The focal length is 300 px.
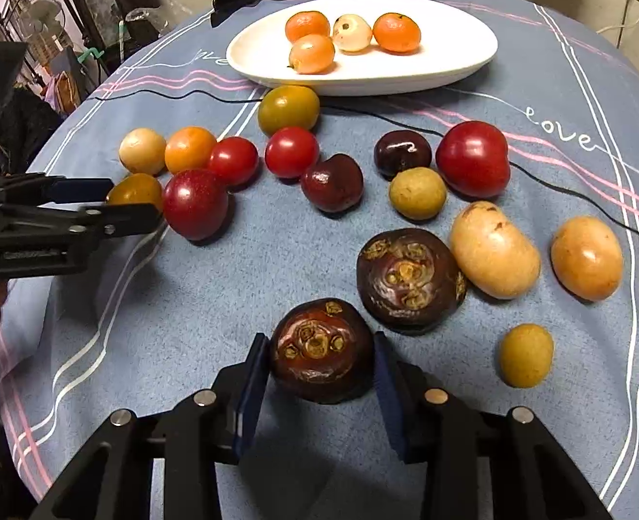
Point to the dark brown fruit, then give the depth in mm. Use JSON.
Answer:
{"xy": [321, 351], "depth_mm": 104}

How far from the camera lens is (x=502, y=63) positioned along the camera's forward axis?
0.202 meters

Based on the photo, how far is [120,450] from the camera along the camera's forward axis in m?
0.048

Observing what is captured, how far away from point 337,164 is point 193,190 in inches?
2.95

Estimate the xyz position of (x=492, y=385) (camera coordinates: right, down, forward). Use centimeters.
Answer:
(7.4, 5.3, 10.3)

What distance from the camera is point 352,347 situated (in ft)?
0.344

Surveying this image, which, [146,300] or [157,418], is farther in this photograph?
[146,300]

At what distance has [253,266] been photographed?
150mm

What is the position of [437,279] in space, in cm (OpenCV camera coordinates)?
(4.5, 0.8, 10.9)

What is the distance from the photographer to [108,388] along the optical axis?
0.128m

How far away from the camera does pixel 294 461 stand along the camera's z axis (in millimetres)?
102

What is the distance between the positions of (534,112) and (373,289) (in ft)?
0.664

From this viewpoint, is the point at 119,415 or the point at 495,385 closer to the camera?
the point at 119,415

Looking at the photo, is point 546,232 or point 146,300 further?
point 146,300

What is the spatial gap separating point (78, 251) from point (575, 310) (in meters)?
0.237

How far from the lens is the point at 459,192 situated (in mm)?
148

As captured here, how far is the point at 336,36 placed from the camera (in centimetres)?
21.1

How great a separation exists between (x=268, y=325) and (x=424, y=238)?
0.079m
